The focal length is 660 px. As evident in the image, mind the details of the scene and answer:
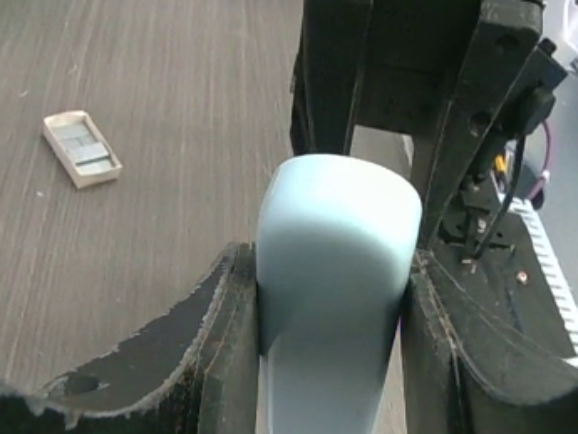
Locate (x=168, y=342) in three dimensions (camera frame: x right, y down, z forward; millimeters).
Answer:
(-16, 17, 90)

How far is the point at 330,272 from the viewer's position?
0.128 m

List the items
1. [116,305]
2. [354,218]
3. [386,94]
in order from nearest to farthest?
[354,218] → [386,94] → [116,305]

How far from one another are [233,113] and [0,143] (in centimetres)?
18.1

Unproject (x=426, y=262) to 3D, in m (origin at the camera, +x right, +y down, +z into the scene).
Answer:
(0.027, 0.009, 0.126)

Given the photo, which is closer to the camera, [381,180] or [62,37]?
[381,180]

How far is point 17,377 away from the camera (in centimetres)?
35.5

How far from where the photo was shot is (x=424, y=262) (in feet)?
0.414

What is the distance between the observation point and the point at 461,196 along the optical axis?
1.828 feet

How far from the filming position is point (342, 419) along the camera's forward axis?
0.515 feet

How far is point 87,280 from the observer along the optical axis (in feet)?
1.326

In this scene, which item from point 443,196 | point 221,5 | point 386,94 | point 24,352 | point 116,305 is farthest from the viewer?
point 221,5

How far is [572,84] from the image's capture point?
2.671ft

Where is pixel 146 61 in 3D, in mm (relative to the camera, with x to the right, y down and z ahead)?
(-119, -131, 558)

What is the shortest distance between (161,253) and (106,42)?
220 mm

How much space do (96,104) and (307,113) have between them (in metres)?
0.309

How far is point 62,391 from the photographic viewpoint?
7.4 centimetres

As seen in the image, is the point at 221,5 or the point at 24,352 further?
the point at 221,5

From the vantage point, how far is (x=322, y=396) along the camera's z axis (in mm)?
152

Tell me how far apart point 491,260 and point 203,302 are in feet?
1.522

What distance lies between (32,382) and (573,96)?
0.696m

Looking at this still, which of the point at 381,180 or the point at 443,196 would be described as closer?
the point at 381,180

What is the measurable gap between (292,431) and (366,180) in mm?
70
